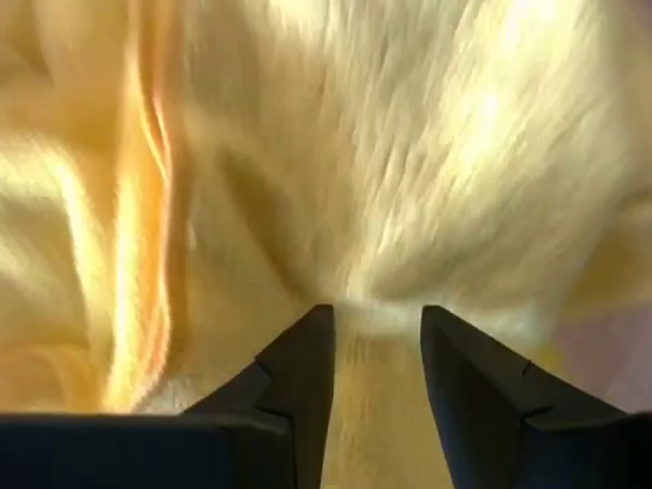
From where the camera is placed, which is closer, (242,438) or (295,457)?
(242,438)

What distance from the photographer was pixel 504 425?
0.063m

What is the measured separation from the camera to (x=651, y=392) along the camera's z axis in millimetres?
253

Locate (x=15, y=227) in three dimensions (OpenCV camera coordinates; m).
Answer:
(-0.079, -0.004, 0.116)

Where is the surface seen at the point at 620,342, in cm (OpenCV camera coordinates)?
(16.8, 5.6, 24.7)

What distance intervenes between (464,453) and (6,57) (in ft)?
0.498

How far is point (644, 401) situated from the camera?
253mm

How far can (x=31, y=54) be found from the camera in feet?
0.416

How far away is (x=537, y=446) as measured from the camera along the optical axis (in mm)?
55

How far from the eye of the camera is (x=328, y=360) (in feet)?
0.300

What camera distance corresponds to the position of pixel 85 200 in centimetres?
11.4

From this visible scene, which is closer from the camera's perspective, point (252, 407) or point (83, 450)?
point (83, 450)

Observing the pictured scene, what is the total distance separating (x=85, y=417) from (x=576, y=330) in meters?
0.263

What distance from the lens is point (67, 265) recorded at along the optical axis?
121 mm

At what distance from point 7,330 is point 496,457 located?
128 mm

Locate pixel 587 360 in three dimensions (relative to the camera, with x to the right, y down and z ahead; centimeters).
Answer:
(14.8, 6.6, 24.6)

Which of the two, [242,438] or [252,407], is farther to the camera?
[252,407]

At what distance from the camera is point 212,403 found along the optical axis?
61 millimetres

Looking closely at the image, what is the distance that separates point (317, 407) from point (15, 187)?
9.4 centimetres

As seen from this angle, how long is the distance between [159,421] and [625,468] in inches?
1.65
